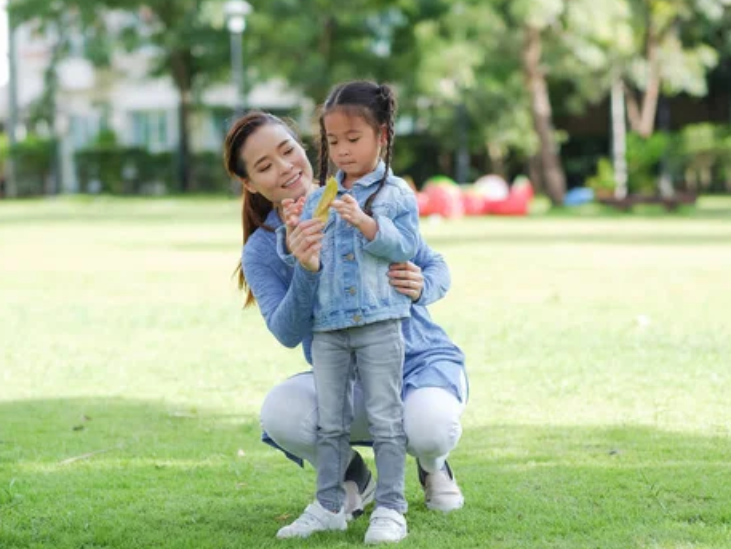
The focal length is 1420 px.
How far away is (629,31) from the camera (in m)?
28.7

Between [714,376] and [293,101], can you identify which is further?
[293,101]

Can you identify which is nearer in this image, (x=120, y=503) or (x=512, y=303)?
(x=120, y=503)

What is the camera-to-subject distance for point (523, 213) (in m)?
24.9

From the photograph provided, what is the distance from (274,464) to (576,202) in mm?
23066

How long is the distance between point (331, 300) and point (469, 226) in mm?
17628

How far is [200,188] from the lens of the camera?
1674 inches

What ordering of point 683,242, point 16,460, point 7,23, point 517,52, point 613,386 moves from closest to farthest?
point 16,460
point 613,386
point 683,242
point 517,52
point 7,23

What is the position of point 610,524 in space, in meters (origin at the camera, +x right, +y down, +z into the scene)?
(0.71, 0.72, 4.10)

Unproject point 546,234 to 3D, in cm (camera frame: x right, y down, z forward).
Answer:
(244, -54, 1907)

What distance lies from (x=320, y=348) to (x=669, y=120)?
117 feet

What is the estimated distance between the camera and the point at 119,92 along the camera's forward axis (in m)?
48.0

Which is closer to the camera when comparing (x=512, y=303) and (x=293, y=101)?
(x=512, y=303)

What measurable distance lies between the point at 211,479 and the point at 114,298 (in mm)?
6592

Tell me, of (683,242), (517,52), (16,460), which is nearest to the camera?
(16,460)

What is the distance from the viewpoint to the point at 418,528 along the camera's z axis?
162 inches

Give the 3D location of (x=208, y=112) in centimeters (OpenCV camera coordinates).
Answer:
(-462, -476, 4184)

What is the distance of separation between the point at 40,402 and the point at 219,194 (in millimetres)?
32692

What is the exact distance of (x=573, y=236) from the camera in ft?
61.0

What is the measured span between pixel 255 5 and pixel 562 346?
1116 inches

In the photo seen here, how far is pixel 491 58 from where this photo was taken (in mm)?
32374

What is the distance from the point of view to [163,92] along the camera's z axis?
47090mm

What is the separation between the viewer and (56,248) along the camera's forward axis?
17.4 m
